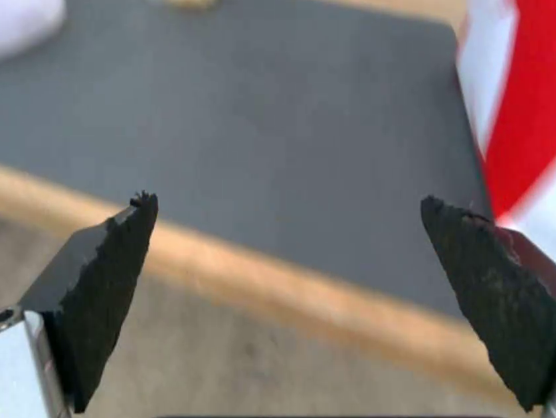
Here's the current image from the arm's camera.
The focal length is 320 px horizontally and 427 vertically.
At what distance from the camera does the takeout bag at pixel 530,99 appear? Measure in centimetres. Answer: 18.7 cm.
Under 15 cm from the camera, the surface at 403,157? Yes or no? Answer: No.
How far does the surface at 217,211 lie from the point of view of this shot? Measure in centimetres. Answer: 23.7 cm.
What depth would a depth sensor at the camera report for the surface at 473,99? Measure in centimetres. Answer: 25.0 cm.
